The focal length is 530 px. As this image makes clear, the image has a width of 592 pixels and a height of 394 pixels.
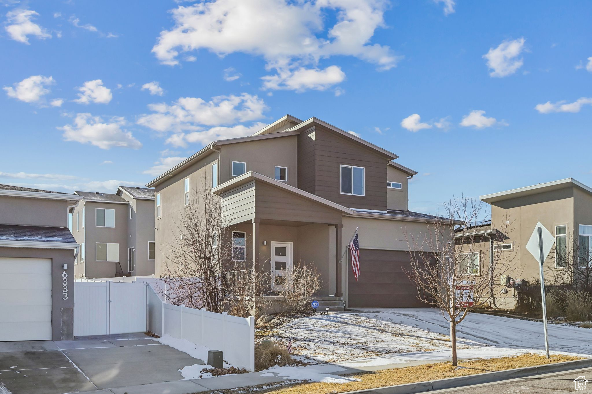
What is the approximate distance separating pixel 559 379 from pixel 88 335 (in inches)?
567

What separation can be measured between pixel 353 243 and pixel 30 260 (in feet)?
37.2

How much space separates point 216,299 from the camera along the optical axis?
16.6 metres

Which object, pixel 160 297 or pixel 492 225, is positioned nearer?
pixel 160 297

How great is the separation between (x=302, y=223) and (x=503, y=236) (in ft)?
27.3

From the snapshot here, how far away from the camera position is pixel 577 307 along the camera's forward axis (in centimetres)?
1992

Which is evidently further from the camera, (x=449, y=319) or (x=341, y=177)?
(x=341, y=177)

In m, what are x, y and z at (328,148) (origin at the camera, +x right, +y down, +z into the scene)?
(1.46, -2.17, 23.97)

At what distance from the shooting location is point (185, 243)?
20938mm

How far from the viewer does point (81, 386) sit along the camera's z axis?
35.4ft

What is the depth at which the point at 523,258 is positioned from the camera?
80.0 ft

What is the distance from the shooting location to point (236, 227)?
2162 centimetres

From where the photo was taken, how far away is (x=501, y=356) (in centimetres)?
1312

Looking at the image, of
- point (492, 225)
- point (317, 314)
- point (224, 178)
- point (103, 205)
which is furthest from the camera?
point (103, 205)

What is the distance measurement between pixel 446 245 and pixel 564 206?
40.5 ft

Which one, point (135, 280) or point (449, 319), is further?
point (135, 280)

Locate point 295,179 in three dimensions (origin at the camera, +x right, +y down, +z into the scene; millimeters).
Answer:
(-34, -825, 24609)

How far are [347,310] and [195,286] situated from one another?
6.04 meters

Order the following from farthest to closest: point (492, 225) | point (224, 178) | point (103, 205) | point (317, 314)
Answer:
point (103, 205), point (492, 225), point (224, 178), point (317, 314)

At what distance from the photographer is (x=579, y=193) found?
2295 cm

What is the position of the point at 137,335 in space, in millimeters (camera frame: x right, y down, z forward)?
(-5552, 4835, 18547)

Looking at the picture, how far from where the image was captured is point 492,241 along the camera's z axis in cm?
2481

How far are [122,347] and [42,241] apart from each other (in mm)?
4095
